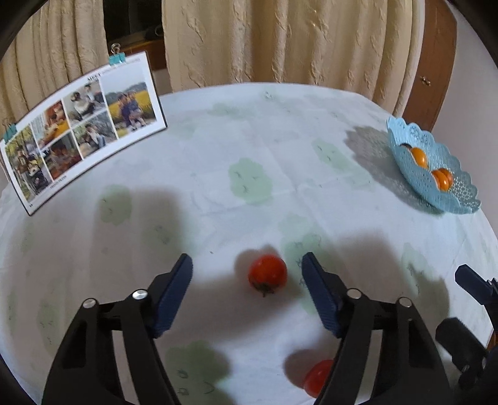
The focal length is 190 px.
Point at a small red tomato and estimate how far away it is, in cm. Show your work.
Location: (267, 276)
Endpoints: (252, 285), (284, 262)
Apparent size = √((284 - 252)² + (285 - 262)²) = 39 px
True size ≈ 2.6 cm
Depth = focal length × true size / apparent size = 190 × 2.6 / 39 = 12.7 cm
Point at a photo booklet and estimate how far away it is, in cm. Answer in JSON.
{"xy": [109, 108], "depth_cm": 20.2}
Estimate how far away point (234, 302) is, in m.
0.122
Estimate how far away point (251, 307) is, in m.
0.121
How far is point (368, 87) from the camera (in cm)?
64.2
